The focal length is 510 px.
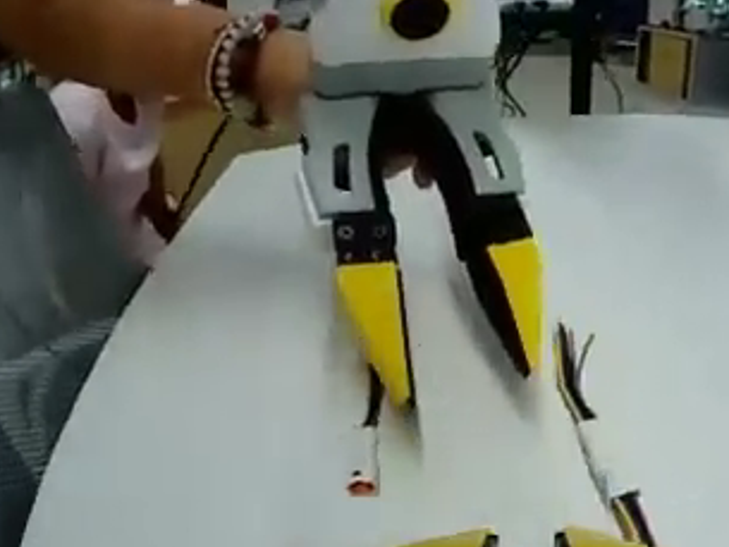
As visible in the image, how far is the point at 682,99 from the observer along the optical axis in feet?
11.72

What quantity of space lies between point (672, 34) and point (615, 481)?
15.453 feet

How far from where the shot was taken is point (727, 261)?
24.6cm

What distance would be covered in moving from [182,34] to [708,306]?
1.115 feet

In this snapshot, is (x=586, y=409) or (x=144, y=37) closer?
(x=586, y=409)

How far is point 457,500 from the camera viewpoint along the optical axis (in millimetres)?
153

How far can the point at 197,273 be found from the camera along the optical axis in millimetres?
337

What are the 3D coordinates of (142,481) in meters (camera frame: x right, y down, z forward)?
(-0.098, 0.080, 0.184)

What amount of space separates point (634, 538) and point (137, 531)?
0.18m

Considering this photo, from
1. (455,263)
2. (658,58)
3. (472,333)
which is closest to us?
(472,333)

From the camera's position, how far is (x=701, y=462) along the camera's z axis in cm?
13.9

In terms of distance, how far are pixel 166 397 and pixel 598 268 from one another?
239mm

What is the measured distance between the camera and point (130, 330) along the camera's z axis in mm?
290

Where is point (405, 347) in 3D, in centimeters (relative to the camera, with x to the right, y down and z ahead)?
(1.3, 2.5, 16.7)

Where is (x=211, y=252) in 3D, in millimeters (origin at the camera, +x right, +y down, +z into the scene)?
(-115, -17, 366)

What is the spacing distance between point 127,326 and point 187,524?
6.49 inches

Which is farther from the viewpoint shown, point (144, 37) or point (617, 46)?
point (617, 46)

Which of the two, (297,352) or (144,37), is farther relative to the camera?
(144,37)

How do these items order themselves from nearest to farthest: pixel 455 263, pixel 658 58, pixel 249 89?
1. pixel 249 89
2. pixel 455 263
3. pixel 658 58

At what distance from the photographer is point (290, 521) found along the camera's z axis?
0.16 metres

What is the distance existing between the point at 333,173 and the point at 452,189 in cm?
4.9

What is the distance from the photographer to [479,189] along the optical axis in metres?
0.19

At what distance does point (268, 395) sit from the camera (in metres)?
0.22
